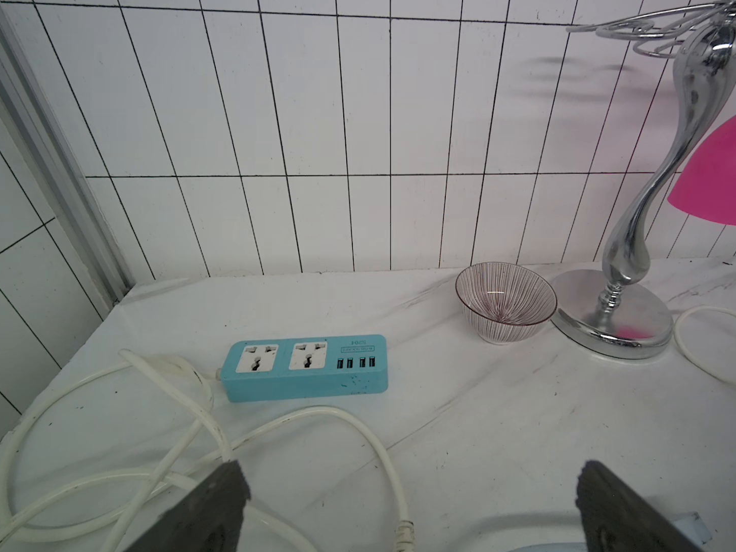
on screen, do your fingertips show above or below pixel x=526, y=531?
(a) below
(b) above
b
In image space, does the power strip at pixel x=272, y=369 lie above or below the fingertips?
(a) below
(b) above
b
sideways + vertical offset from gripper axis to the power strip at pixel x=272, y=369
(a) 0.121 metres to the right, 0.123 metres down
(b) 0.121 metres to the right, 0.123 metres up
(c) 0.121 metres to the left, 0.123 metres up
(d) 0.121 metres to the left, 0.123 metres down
d
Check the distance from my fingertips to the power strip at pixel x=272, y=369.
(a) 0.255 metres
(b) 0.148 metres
a
